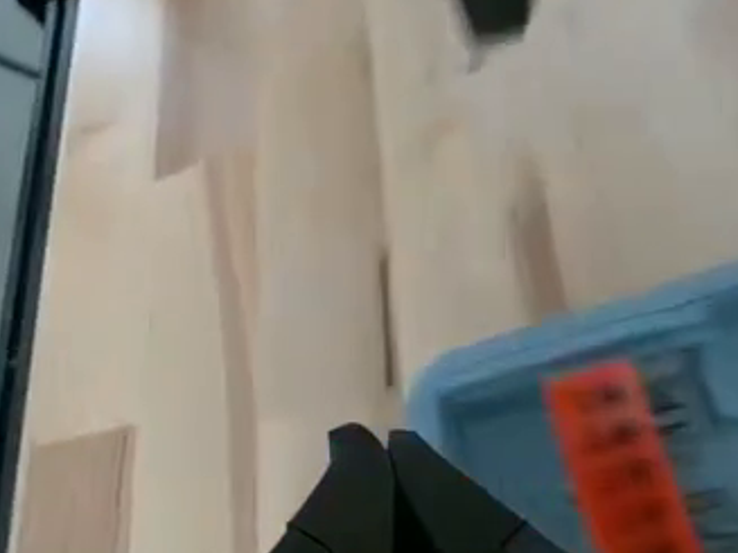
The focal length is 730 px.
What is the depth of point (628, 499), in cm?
13.5
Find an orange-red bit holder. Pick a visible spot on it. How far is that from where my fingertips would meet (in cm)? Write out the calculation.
Where the fingertips would meet: at (391, 468), depth: about 10.9 cm
Orange-red bit holder: at (599, 405), depth: about 14.4 cm
Ahead = object depth - fingertip depth = 14.4 - 10.9 = 3.5 cm
Right of the fingertips: about 4.4 cm
Down from the fingertips: about -0.6 cm
Straight-line distance = sqrt(ahead^2 + right^2 + down^2) = sqrt(3.5^2 + 4.4^2 + (-0.6)^2) = 5.7 cm
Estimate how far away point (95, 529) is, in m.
0.220
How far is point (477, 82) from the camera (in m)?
0.211
